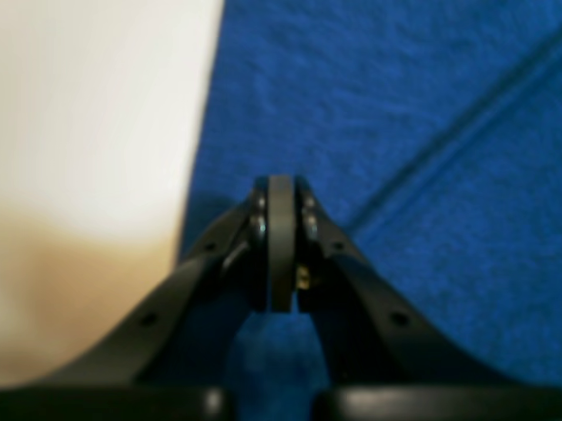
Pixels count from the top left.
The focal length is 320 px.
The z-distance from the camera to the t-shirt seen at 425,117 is 16.1 centimeters.
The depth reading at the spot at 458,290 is 14.7 centimeters.
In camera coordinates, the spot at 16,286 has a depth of 16.0 centimeters.
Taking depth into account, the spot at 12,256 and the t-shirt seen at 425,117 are 22.4 centimeters apart.
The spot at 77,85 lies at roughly 18.2 centimeters from the camera.
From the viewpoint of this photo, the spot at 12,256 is 16.4 centimeters away.
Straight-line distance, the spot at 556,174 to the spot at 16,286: 27.2 centimeters.
